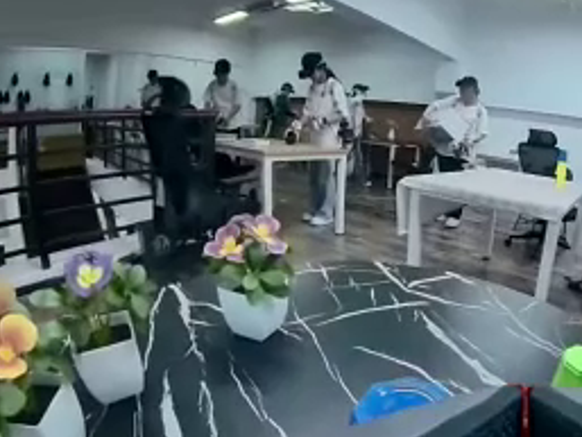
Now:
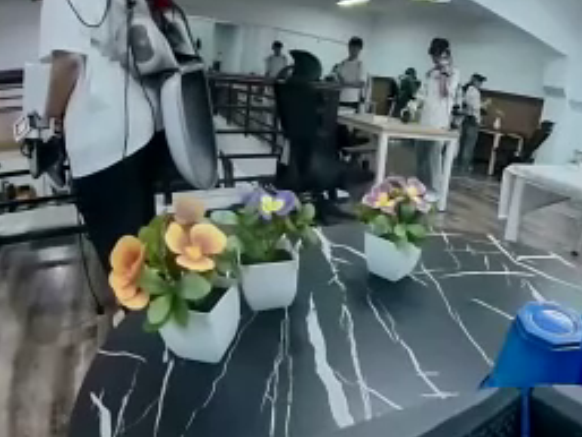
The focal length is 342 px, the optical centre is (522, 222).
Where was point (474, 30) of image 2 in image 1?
[358, 40]
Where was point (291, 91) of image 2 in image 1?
[159, 123]
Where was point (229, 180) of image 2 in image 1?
[112, 230]
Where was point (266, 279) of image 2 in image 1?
[107, 365]
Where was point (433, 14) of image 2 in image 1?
[315, 26]
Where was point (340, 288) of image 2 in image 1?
[199, 360]
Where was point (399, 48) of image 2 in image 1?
[280, 64]
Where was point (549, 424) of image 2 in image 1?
on the gripper
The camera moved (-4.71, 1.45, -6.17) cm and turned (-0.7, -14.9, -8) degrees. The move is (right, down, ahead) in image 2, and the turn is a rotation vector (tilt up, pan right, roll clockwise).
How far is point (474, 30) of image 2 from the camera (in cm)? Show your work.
In image 1: (358, 40)
Lens distortion: too large to triangulate
Depth by eye ≈ 507.9 cm
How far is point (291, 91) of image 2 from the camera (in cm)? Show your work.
In image 1: (159, 123)
Lens distortion: too large to triangulate
Depth by eye ≈ 166.2 cm
